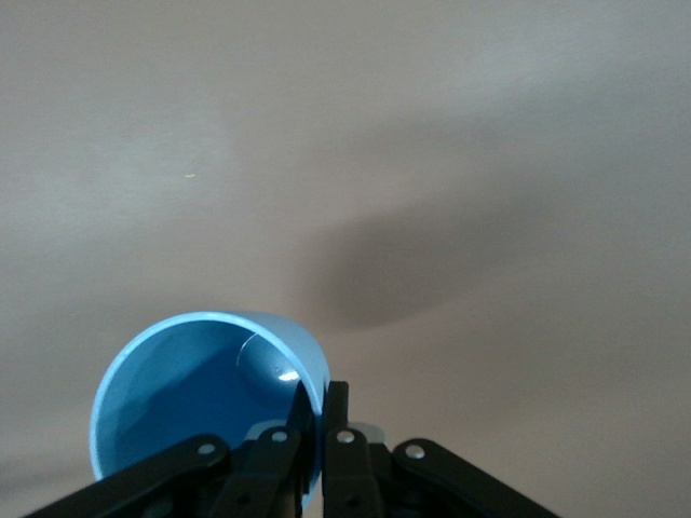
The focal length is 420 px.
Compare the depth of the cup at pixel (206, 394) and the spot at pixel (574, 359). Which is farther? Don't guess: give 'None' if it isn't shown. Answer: the spot at pixel (574, 359)
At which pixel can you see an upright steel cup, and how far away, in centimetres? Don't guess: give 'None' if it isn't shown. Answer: None
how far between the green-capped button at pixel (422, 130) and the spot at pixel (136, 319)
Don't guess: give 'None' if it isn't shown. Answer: None
